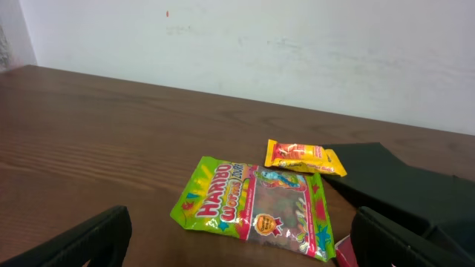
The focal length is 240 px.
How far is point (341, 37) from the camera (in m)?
0.526
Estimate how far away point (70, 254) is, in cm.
6.4
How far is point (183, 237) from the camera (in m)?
0.265
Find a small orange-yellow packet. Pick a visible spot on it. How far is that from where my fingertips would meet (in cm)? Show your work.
Where the fingertips would meet: pixel (236, 219), depth ≈ 9.5 cm
Small orange-yellow packet: pixel (299, 158), depth ≈ 37.6 cm
Ahead = object depth - fingertip depth = 37.6 - 9.5 = 28.1 cm
Right of the fingertips ≈ 9.4 cm
Down from the fingertips ≈ 0.4 cm
Straight-line distance = √(ahead² + right² + down²) = √(28.1² + 9.4² + 0.4²) = 29.6 cm
